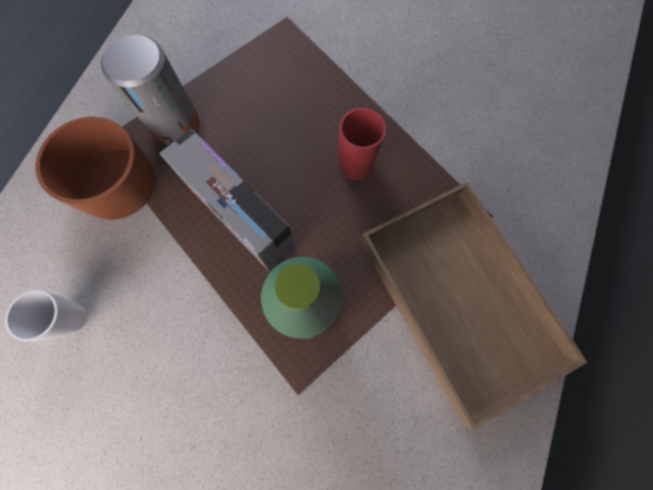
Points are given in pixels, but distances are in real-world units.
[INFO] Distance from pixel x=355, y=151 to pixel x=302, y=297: 0.220 meters
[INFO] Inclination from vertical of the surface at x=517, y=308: 90°
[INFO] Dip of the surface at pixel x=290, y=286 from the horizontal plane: 0°
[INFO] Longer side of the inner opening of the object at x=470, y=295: 0.231 meters
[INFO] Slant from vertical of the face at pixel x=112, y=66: 90°
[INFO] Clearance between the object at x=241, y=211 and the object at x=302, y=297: 0.030 meters
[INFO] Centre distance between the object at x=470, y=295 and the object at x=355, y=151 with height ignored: 0.218 meters
